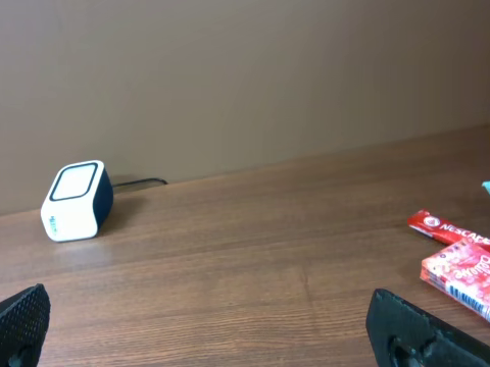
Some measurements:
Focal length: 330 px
Check: the pink packet @ column 484, row 280 lies to the left of the end effector? Format: JSON
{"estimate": false}
In the direction the fingers point, how far is the pink packet @ column 484, row 280 ahead of the jaws (centimeters)? Format: JSON
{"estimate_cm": 14.5}
